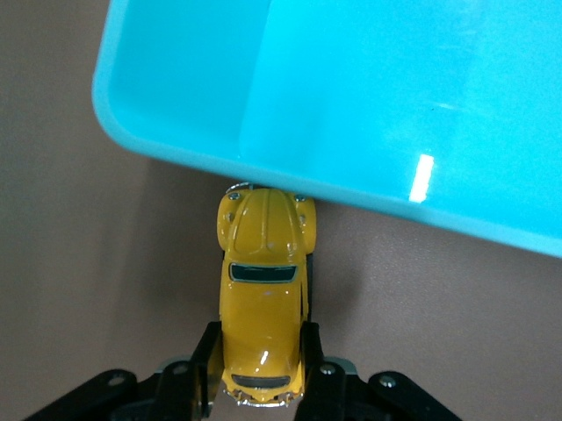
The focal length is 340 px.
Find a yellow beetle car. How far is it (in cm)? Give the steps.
Location: (266, 225)
Opposite edges: (220, 295), (310, 295)
Size in pixels = 310 - 220 = 90 px
Real size: about 4.0 cm
Distance from the camera = focal length * real size / size in pixels = 340 * 4.0 / 90 = 15.1 cm
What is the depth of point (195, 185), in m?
0.178
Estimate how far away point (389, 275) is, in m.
0.173
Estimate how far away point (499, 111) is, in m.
0.163
